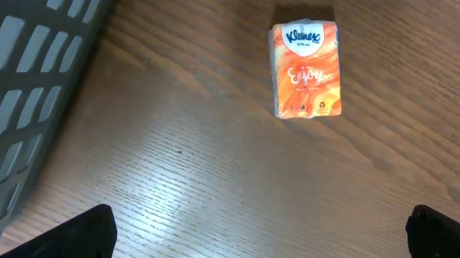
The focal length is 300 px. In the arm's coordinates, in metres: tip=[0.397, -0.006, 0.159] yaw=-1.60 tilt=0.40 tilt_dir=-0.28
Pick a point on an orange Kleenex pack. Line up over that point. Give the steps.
Orange Kleenex pack: pixel (302, 39)
Going straight down, the gripper lands at: (237, 143)
Offset right in the picture ≈ 0.049 m
Offset up in the picture ≈ 0.086 m
Picture right, in the arm's axes = (cos(yaw), sin(yaw)) = (cos(-1.60), sin(-1.60)) = (-0.029, -1.000)
Picture up, in the arm's axes = (-sin(yaw), cos(yaw)) = (1.000, -0.029)
Move = offset right × picture right + offset up × picture up = 0.049 × (-0.029, -1.000) + 0.086 × (1.000, -0.029) = (0.085, -0.051) m
Goal = tip + move = (0.397, -0.006) + (0.085, -0.051) = (0.482, -0.057) m
Distance to move = √(0.085² + (-0.051)²) = 0.099 m
Lined up before the move (within 0.02 m)? 0.099 ≥ 0.02, so no
